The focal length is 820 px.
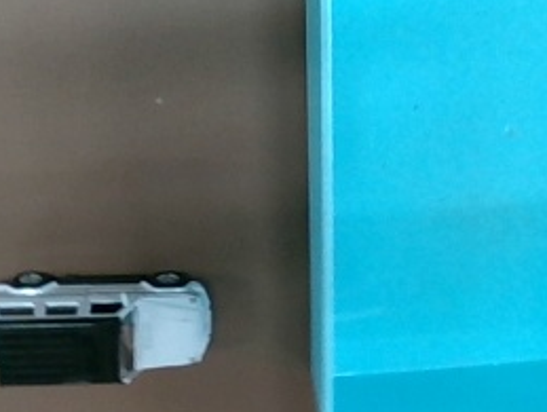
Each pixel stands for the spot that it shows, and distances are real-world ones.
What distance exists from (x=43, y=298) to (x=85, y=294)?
24 millimetres

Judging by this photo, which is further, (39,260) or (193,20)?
(39,260)

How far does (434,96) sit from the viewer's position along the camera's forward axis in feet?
1.518

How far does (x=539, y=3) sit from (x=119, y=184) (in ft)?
0.790

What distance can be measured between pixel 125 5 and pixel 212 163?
95 millimetres

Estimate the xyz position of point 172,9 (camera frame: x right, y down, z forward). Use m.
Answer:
(-0.053, -0.099, 0.431)

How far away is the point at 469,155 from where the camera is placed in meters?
0.477

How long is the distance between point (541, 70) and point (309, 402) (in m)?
0.238

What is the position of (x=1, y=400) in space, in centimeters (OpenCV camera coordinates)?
(-17.3, 12.3, 49.6)

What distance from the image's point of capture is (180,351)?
1.520ft

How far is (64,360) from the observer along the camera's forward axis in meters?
0.432

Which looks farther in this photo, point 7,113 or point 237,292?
point 237,292

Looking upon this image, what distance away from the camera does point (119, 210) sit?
465 mm

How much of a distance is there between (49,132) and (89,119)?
0.076ft

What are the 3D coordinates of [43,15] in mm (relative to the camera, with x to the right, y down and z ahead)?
(-118, -96, 423)

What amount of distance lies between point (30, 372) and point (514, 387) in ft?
0.950

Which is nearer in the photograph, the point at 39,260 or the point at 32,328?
the point at 32,328

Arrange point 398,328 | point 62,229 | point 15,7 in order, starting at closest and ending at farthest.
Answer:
point 15,7, point 62,229, point 398,328

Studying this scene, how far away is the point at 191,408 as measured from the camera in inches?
20.23

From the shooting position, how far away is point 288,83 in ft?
1.481

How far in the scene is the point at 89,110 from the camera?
44.3cm

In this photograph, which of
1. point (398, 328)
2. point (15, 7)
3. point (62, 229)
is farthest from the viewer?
point (398, 328)

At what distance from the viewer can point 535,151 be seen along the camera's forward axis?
0.481 m
